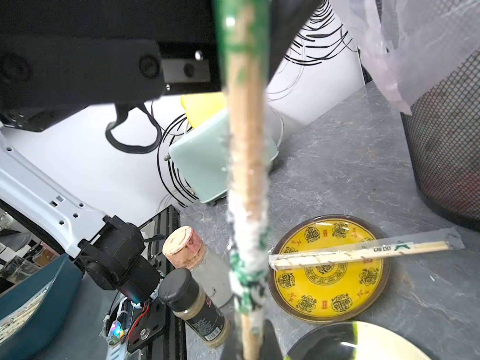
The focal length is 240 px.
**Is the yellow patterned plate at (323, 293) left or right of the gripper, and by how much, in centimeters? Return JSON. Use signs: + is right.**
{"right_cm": 8.5}

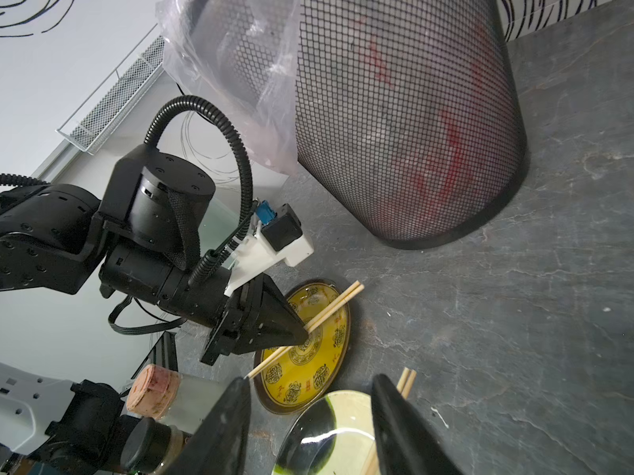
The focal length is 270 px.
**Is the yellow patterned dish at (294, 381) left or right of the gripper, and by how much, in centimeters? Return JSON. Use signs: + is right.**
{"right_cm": -1.8}

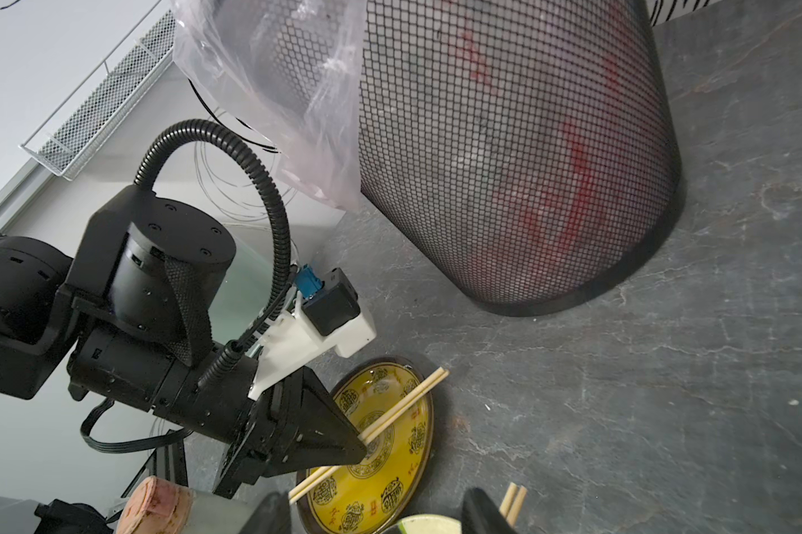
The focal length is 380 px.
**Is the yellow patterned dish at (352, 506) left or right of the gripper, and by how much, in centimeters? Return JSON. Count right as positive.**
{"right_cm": -1.8}

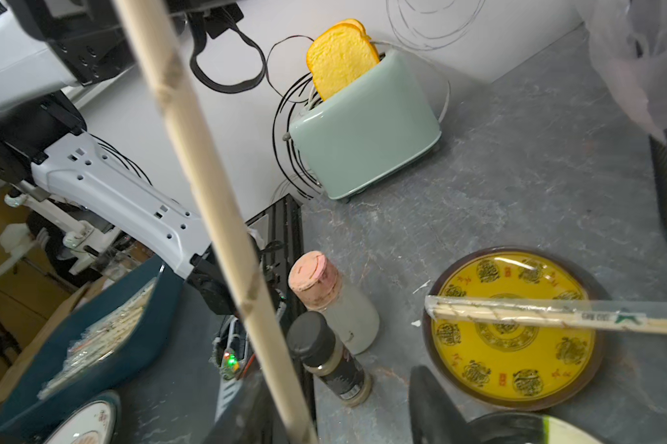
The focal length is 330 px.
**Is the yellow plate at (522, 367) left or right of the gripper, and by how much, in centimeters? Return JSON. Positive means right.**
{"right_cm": 15.3}

